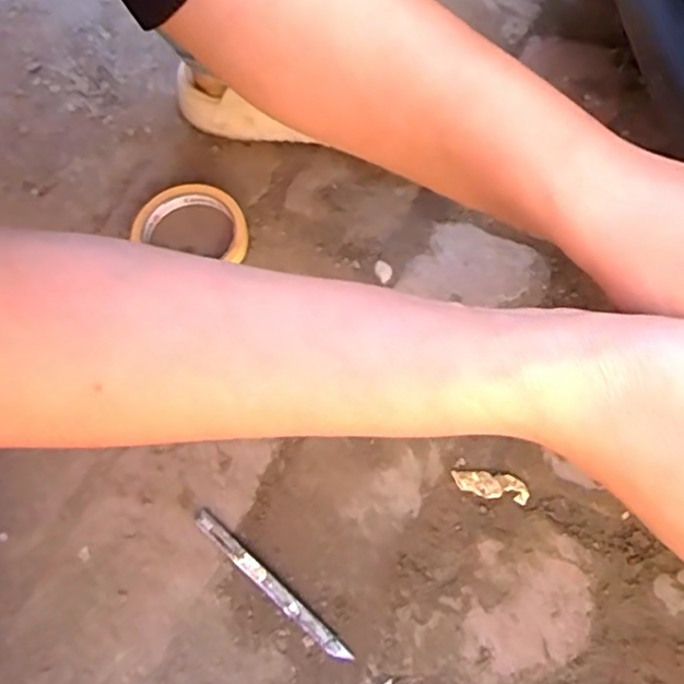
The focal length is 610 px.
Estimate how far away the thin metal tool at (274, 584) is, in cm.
41.4
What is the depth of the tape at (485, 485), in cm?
43.5
